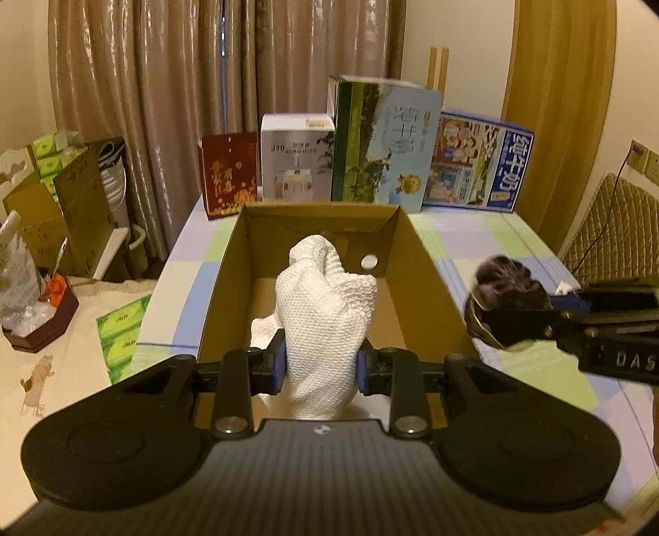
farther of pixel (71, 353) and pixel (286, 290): pixel (71, 353)
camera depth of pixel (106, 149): 3.5 ft
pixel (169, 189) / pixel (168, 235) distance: 1.0 ft
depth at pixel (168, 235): 5.3 ft
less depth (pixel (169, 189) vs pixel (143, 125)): pixel (143, 125)
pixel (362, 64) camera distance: 4.1 ft
